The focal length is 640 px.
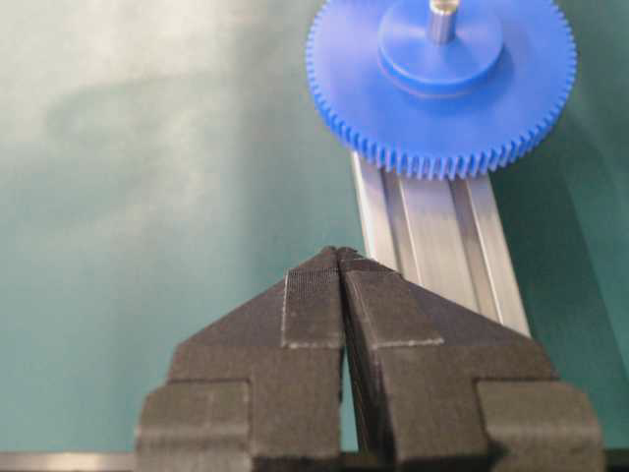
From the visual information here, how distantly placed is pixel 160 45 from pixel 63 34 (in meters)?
0.061

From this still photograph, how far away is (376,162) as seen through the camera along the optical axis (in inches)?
10.69

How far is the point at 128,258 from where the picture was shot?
1.016ft

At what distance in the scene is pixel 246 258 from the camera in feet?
0.999

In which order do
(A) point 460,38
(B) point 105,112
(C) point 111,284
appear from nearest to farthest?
(A) point 460,38, (C) point 111,284, (B) point 105,112

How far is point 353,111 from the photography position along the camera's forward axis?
27.0 cm

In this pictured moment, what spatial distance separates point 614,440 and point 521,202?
0.368ft

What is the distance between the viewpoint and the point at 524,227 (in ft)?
0.981

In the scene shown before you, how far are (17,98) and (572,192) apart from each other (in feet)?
0.978

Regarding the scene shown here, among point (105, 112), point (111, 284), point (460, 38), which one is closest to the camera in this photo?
point (460, 38)

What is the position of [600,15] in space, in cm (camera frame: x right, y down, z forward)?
(15.7, -12.4, 34.5)

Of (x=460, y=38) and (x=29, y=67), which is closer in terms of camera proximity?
(x=460, y=38)

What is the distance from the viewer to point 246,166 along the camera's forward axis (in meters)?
0.325

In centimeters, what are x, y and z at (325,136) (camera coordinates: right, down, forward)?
(0.8, -5.6, 32.8)

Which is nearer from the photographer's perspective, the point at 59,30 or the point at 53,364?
the point at 53,364

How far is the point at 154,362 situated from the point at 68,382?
0.131ft

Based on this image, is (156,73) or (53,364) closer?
(53,364)

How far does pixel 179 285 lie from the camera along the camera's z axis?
0.302 meters

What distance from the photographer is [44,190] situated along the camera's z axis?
0.330m

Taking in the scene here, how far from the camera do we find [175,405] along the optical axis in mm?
85

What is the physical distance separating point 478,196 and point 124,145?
0.183 m

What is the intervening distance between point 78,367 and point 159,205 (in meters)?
0.087

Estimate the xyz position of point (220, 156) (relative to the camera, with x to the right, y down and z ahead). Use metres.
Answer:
(-0.046, -0.045, 0.329)
